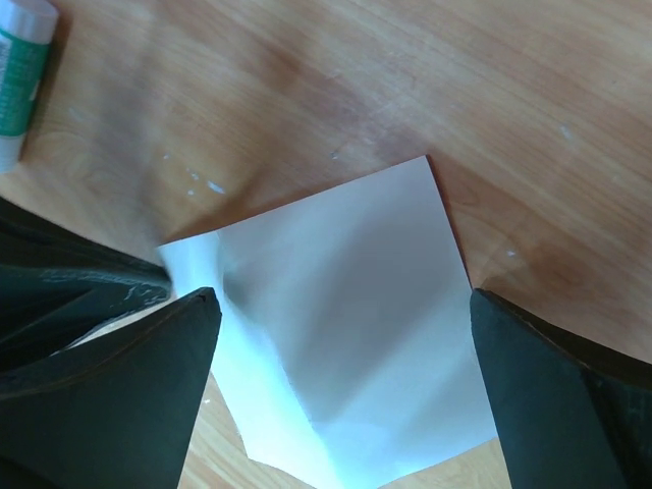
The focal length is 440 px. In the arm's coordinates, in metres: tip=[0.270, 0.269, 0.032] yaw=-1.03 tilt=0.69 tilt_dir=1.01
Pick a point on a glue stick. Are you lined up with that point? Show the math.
Glue stick: at (0, 137)
Spot straight below the gripper: (348, 278)
Offset right in the picture ≈ -0.161 m
Offset up in the picture ≈ 0.052 m
Picture right, in the arm's axes = (cos(yaw), sin(yaw)) = (cos(-1.03), sin(-1.03)) = (0.515, -0.857)
Picture up, in the arm's axes = (-sin(yaw), cos(yaw)) = (0.857, 0.515)
Move = offset right × picture right + offset up × picture up = -0.161 × (0.515, -0.857) + 0.052 × (0.857, 0.515) = (-0.038, 0.165) m
Goal = tip + move = (0.270, 0.269) + (-0.038, 0.165) = (0.232, 0.434) m
Length of the move = √((-0.038)² + 0.165²) = 0.169 m
Lined up (within 0.02 m)? 0.169 ≥ 0.02, so no
